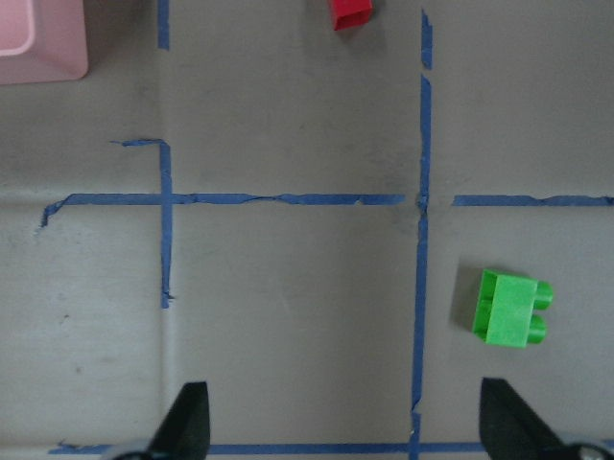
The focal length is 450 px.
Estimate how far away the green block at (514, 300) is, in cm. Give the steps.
Physical size ~ 6.3 cm
Edges: (506, 346), (519, 276)
Apparent size = sqrt((519 - 506)**2 + (346 - 276)**2) = 71 px
Depth = focal length * physical size / apparent size = 450 * 6.3 / 71 = 39.9 cm
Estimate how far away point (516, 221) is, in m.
0.42
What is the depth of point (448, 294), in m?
0.42
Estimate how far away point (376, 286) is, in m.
0.42
